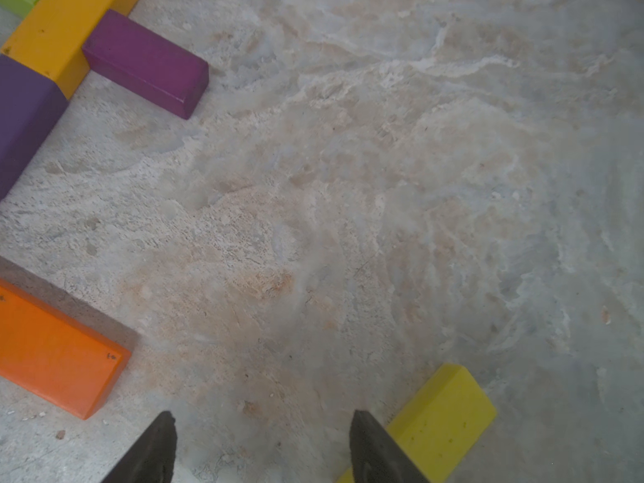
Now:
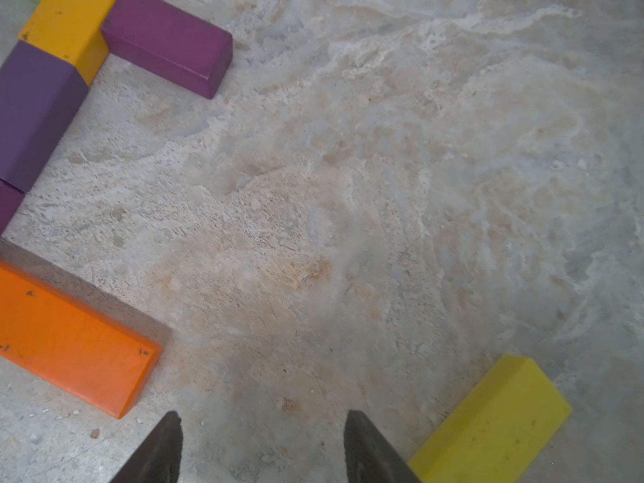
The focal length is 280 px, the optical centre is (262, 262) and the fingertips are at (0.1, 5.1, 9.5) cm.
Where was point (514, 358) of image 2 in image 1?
[452, 366]
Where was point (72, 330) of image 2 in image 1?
[42, 334]
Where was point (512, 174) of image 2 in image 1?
[456, 202]
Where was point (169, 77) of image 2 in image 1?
[147, 96]
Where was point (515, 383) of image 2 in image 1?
[450, 388]
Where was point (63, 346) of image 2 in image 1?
[32, 349]
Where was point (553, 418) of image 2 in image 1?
[481, 420]
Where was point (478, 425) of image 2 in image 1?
[417, 426]
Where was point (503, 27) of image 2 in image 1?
[452, 71]
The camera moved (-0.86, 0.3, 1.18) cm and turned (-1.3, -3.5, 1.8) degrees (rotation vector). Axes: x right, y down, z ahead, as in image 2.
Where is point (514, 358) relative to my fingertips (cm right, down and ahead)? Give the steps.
Same point in image 1: (452, 366)
Lens distortion: small
Without the rotation = (452, 366) rotated by (1.3, 3.5, -1.8) degrees = (480, 357)
Shift in x = 480 - 514 = -34 px
Pixels from centre = 480 - 262 = 218 px
Depth = (focal length · move right - pixels from centre · move ahead) / shift = (280 · (-0.86) - 218 · 1.18) / (-34) = (-240.8 - 257.24) / (-34) = -498.04 / (-34) = 14.6 cm
Right of the camera ≈ 13.2 cm
Down from the camera ≈ 4.6 cm
From the fingertips = (right, down, depth) - fingertips = (13.2, 4.6, 14.6) - (0.1, 5.1, 9.5) = (13.1, -0.5, 5.1) cm
Would closing now pinch that exact spot? no
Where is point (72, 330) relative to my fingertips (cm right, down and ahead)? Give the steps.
Same point in image 1: (42, 334)
Lens distortion: small
Without the rotation = (42, 334) rotated by (1.3, 3.5, -1.8) degrees = (72, 331)
Shift in y = 331 - 330 = 1 px, too small to triangulate
Depth ≈ 12.0 cm
Right of the camera ≈ -8.1 cm
Down from the camera ≈ 2.7 cm
From the fingertips = (right, down, depth) - fingertips = (-8.1, 2.7, 12.0) - (0.1, 5.1, 9.5) = (-8.2, -2.4, 2.5) cm
Would closing now pinch that exact spot? no
